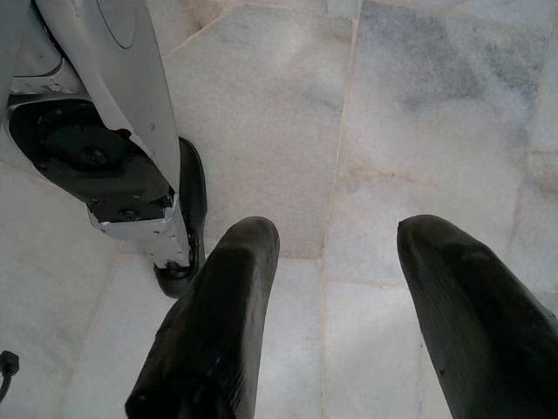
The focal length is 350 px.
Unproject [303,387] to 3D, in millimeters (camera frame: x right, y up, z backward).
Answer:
(34, -282, -538)

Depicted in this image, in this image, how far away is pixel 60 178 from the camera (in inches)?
7.83

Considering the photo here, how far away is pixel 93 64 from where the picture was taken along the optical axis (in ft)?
0.456

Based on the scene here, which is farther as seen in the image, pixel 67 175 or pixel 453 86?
pixel 453 86

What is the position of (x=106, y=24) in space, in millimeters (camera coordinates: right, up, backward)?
(-71, 73, -142)

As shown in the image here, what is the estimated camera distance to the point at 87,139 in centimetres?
18.0

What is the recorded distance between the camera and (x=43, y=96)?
154 mm

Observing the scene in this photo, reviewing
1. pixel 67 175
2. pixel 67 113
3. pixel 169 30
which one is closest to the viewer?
pixel 67 113

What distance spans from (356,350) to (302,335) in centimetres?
8.9

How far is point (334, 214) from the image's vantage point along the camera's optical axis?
20.81 inches

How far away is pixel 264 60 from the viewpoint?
49.5 centimetres

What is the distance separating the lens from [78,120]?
0.558ft

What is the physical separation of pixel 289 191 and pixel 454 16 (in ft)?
1.149

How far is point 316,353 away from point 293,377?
0.167 ft

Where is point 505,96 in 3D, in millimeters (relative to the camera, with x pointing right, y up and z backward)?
(339, 162, -532)

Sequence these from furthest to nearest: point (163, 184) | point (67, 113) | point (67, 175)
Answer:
point (163, 184)
point (67, 175)
point (67, 113)

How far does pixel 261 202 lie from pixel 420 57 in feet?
1.036

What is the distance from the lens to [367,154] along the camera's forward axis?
1.726 feet

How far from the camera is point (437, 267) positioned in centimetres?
7.5

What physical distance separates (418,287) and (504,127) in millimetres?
562

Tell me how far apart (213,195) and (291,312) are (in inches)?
8.18

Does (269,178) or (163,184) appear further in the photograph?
(269,178)

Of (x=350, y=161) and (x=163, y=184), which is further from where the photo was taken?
(x=350, y=161)
